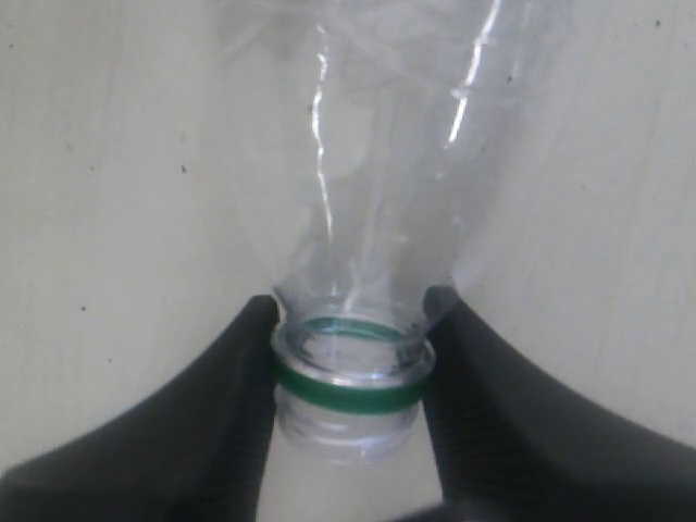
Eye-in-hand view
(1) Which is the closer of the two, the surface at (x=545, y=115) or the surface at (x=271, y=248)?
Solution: surface at (x=545, y=115)
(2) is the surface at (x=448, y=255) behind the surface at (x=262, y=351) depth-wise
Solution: Yep
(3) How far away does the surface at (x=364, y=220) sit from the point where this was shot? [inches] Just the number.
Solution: 5
